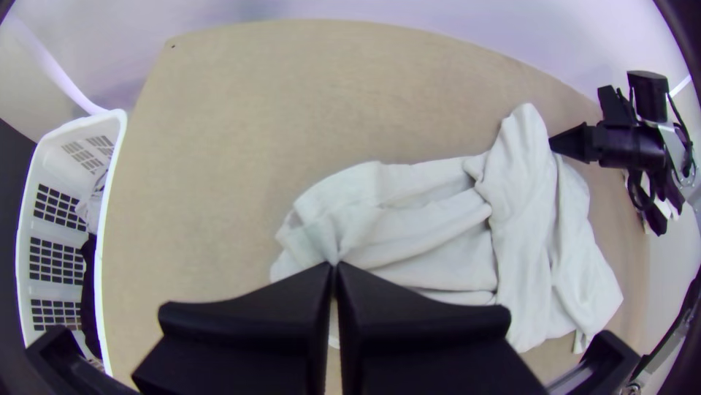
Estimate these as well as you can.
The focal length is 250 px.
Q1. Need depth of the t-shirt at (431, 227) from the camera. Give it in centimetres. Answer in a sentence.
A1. The estimated depth of the t-shirt at (431, 227) from the camera is 20.7 centimetres.

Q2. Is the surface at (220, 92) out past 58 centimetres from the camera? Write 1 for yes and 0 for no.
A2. 0

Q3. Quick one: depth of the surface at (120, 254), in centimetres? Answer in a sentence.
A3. The surface at (120, 254) sits 21.2 centimetres from the camera.

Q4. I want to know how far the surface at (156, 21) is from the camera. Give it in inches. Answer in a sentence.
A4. The surface at (156, 21) sits 11.6 inches from the camera.

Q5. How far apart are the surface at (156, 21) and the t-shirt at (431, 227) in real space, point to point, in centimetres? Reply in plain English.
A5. Straight-line distance, the surface at (156, 21) to the t-shirt at (431, 227): 56.3 centimetres.

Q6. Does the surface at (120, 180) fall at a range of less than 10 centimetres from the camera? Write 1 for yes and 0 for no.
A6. 0

